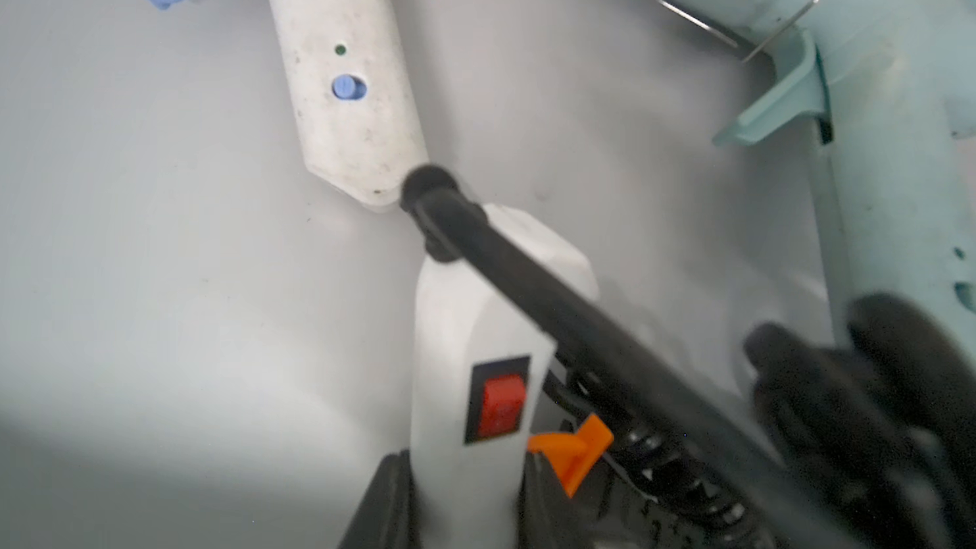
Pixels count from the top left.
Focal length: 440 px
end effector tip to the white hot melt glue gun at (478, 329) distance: 0.046 metres
